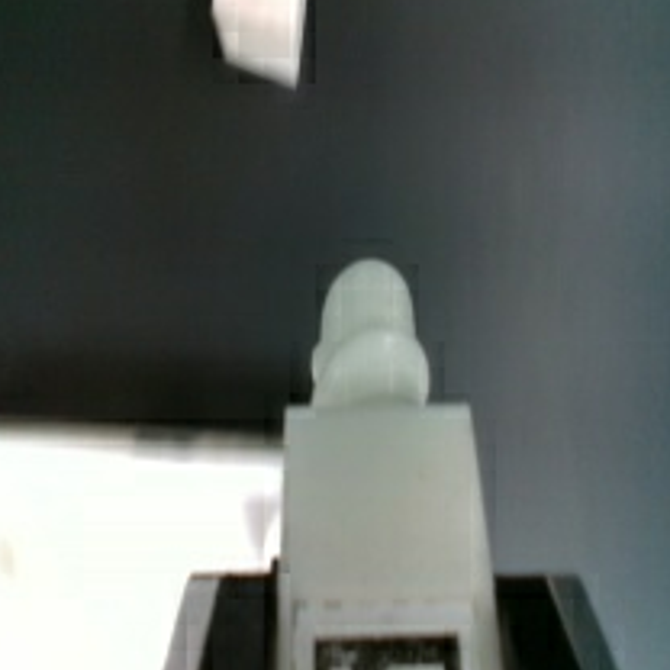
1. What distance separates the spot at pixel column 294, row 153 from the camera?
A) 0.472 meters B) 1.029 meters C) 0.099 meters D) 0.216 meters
D
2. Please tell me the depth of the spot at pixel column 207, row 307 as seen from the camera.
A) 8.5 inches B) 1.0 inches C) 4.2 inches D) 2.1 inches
A
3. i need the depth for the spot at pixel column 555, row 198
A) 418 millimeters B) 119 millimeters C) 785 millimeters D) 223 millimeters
D
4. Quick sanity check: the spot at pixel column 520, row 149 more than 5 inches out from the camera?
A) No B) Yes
B
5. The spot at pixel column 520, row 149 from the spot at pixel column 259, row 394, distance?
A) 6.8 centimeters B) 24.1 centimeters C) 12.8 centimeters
C
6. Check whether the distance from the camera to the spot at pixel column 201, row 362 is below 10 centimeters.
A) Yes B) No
B
